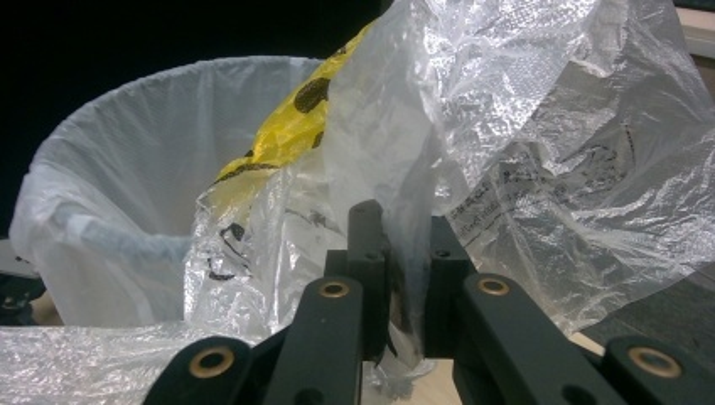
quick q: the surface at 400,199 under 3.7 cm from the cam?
no
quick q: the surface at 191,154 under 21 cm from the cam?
no
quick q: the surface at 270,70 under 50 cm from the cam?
yes
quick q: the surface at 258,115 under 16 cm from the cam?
no
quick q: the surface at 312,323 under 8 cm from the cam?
yes
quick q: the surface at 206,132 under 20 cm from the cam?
no
